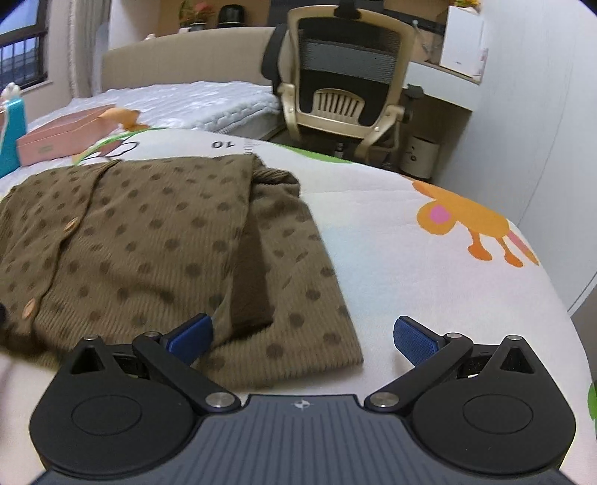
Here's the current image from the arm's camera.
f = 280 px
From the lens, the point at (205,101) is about 73.8 cm away.
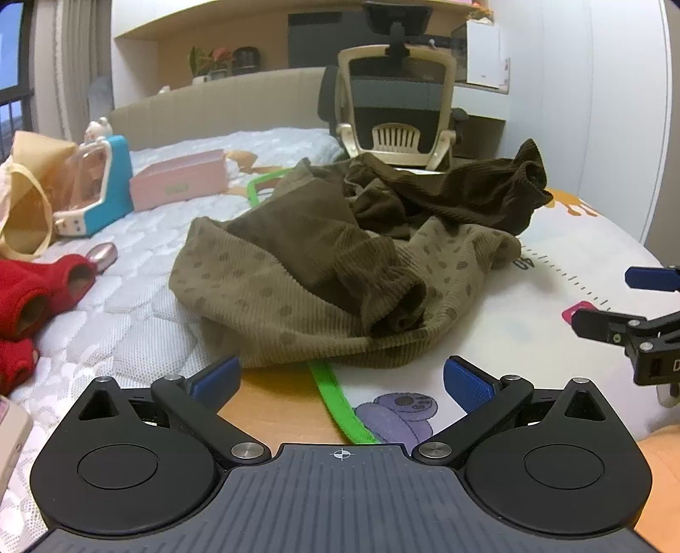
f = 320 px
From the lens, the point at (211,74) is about 150.6 cm away.
